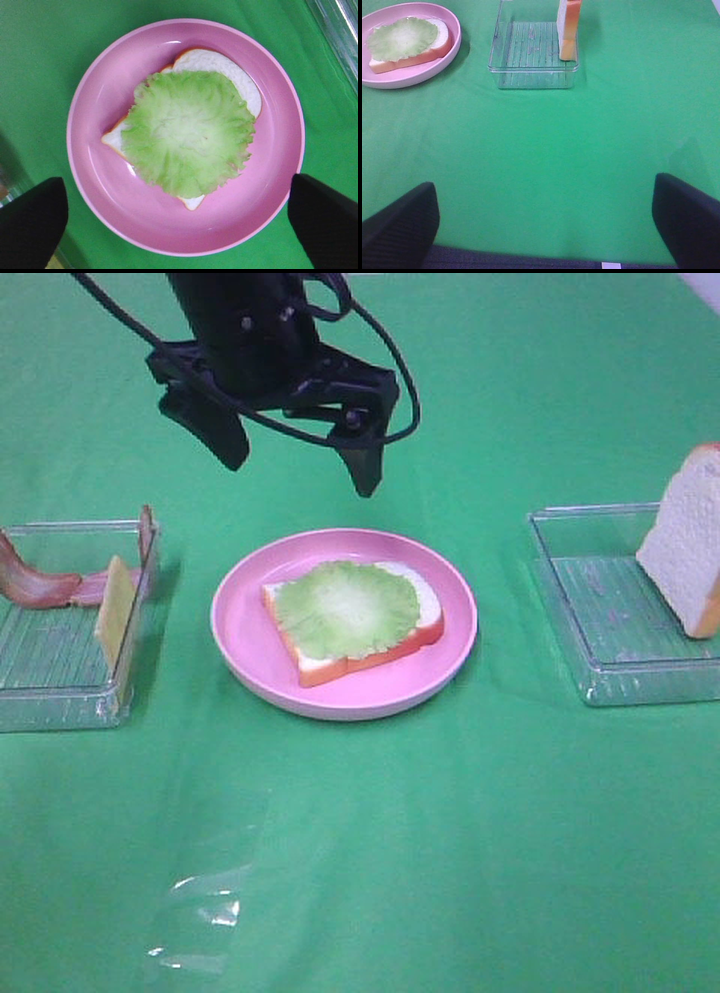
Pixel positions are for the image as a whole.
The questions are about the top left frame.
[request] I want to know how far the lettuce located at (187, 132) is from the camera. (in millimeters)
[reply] 245 mm
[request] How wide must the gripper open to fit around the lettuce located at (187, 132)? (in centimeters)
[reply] 11.2 cm
